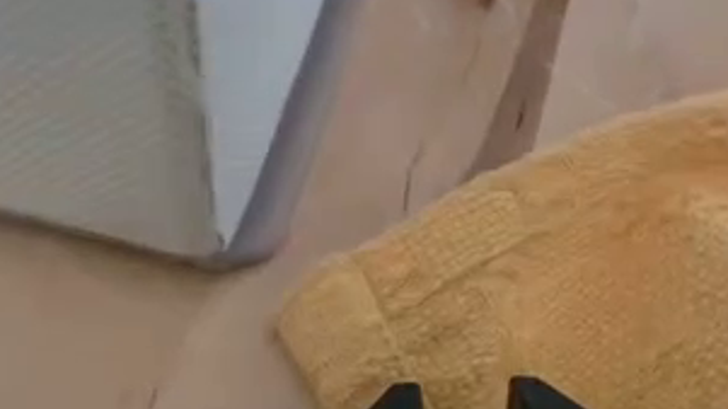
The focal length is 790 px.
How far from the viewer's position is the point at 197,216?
0.387ft

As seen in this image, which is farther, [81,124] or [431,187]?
[431,187]

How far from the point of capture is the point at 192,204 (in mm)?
116

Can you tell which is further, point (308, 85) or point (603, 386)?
point (308, 85)

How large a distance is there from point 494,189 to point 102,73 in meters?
0.064

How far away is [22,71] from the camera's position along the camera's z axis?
0.104 metres

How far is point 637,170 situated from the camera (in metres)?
0.139

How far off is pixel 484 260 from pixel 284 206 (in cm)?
3.7

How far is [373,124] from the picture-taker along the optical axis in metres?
0.156

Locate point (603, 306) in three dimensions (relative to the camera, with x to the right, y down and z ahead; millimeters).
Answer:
(39, 16, 124)

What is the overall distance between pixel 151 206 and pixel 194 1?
0.124 ft

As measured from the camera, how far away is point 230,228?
127 mm

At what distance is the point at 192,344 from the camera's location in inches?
4.76

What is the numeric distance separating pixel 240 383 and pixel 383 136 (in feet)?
0.192

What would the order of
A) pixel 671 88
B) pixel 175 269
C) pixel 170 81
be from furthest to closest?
pixel 671 88 → pixel 175 269 → pixel 170 81

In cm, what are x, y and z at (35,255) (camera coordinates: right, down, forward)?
(-5.3, 0.8, 12.8)

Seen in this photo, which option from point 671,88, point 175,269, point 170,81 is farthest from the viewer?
point 671,88

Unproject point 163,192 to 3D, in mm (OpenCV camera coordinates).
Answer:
(-29, -2, 116)

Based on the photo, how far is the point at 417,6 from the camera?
18.0cm

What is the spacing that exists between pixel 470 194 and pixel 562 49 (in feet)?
0.195

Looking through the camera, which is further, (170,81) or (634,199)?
(634,199)

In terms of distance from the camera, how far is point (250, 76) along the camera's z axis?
0.121m

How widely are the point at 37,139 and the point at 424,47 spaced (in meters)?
0.086
